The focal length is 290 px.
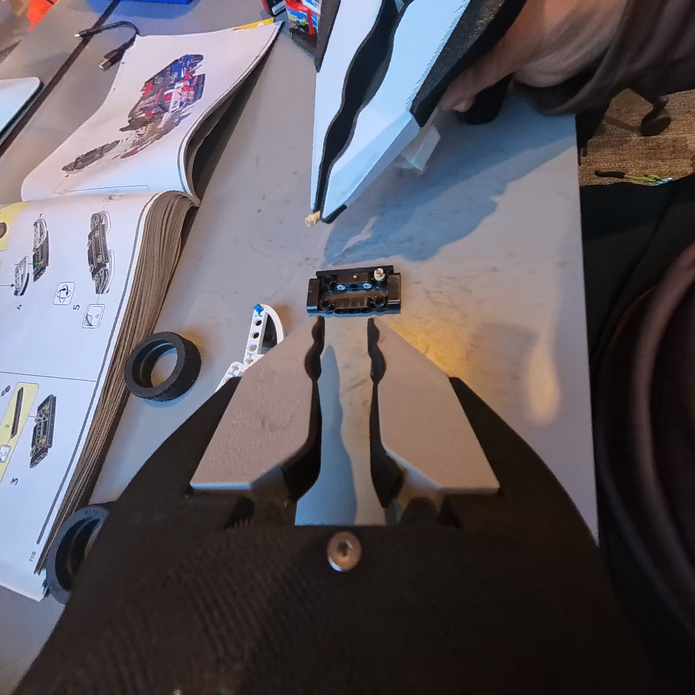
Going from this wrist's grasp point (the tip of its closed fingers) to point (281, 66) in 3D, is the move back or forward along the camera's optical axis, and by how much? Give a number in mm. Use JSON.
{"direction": "forward", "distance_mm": 134}

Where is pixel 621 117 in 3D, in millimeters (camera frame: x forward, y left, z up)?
(984, -924, 776)

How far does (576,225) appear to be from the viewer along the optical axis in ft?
0.55

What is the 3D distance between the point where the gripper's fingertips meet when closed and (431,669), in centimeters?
12.8

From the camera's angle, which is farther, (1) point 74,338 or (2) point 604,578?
(1) point 74,338

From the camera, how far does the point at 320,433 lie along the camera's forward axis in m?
0.08

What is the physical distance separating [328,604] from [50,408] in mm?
225

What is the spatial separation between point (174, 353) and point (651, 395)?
299mm

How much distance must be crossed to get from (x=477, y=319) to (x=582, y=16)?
151 millimetres

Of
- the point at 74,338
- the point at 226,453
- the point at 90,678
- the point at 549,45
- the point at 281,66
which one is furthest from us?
the point at 281,66

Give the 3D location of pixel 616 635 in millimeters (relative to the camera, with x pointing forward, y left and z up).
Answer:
(44, -41, -44)

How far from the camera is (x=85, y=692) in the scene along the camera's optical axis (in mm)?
37

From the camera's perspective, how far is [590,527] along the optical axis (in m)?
0.12

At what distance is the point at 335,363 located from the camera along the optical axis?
0.17 meters

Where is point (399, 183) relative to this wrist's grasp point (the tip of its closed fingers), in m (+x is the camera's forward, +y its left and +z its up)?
(0.053, -0.037, 0.100)

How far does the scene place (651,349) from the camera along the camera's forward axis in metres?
0.18

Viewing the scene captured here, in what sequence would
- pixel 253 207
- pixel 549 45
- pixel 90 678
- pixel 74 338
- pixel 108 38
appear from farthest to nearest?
pixel 108 38 → pixel 253 207 → pixel 74 338 → pixel 549 45 → pixel 90 678

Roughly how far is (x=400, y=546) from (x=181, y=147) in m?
0.29

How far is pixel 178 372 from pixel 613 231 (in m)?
0.36

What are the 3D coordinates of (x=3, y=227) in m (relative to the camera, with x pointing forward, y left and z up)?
(0.235, 0.277, 0.097)

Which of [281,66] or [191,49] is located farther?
[191,49]

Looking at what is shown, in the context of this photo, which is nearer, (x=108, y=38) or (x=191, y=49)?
(x=191, y=49)

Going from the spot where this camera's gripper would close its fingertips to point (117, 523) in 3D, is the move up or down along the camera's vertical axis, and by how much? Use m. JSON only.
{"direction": "down", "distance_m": 0.049}

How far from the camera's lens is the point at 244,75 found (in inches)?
10.64

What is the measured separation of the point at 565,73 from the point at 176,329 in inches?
11.56

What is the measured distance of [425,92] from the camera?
122 mm

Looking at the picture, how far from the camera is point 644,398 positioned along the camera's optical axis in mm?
178
